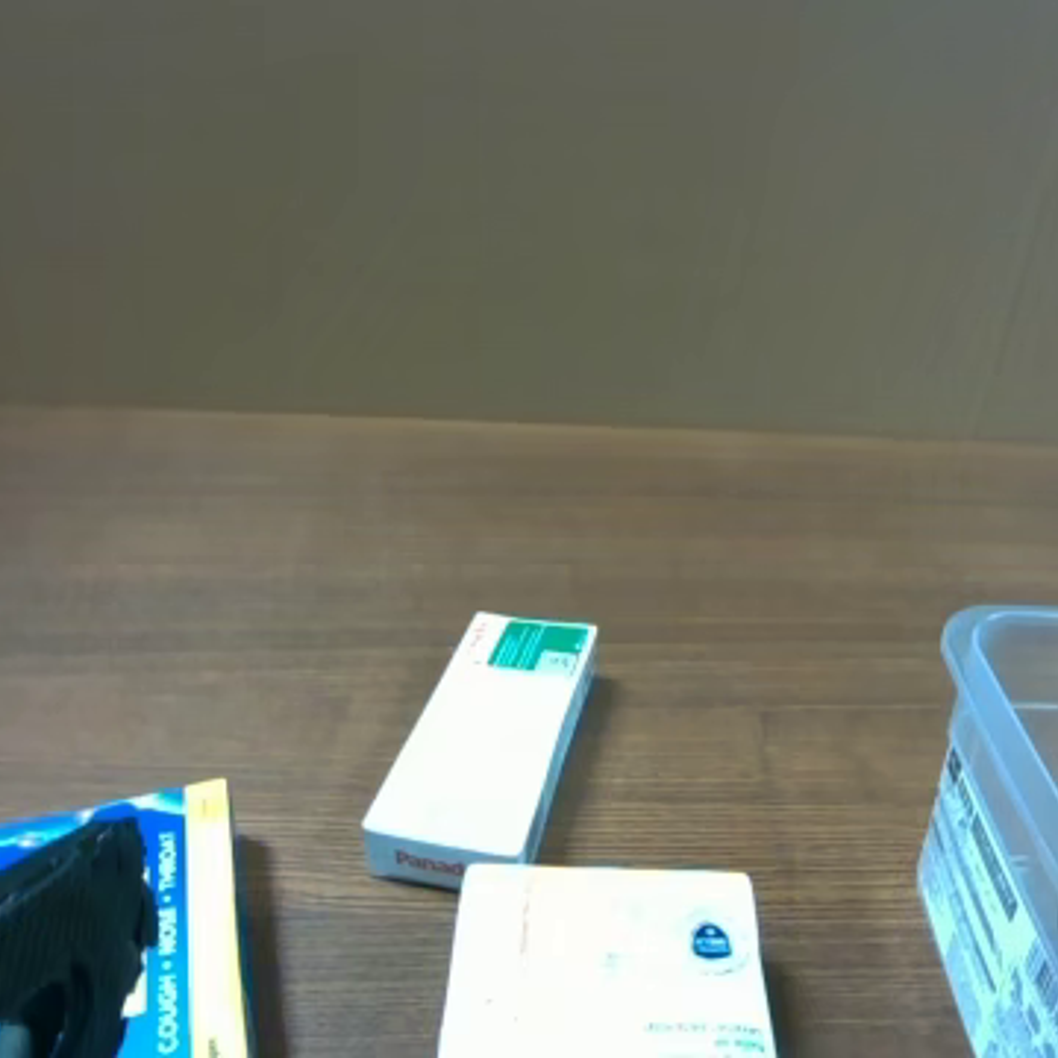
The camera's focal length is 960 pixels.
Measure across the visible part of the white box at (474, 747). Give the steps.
Real size ≈ 5.1 cm
Endpoints: (415, 729), (555, 773)
Size in pixels = √((555 − 415)² + (773 − 729)²) = 147 px
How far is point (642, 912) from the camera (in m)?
0.252
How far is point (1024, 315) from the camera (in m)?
0.592
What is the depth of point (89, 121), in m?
0.525
